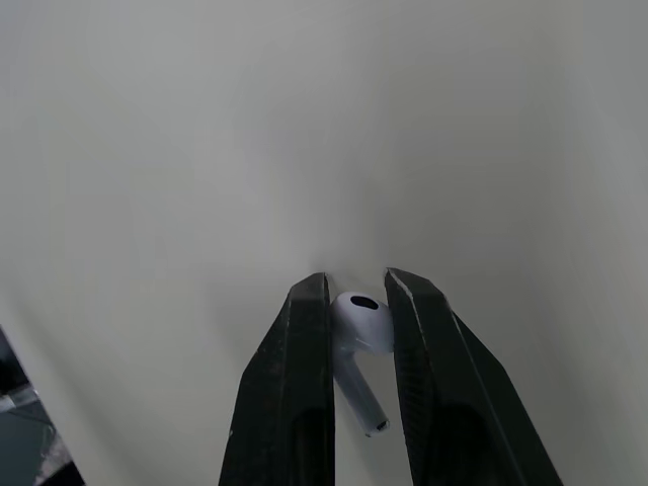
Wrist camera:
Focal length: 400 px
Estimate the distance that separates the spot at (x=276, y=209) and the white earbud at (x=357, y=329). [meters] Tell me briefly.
0.038 meters
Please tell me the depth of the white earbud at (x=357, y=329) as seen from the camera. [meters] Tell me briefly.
Roughly 0.084 meters.
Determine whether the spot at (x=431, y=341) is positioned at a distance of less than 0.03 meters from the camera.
no
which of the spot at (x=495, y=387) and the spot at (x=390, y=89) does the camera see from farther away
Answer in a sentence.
The spot at (x=390, y=89) is more distant.
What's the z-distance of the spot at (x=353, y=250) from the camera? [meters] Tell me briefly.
Approximately 0.101 meters.
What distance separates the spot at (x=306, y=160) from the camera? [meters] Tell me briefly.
Approximately 0.099 meters.
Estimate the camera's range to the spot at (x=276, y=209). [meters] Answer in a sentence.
It's 0.102 meters away.
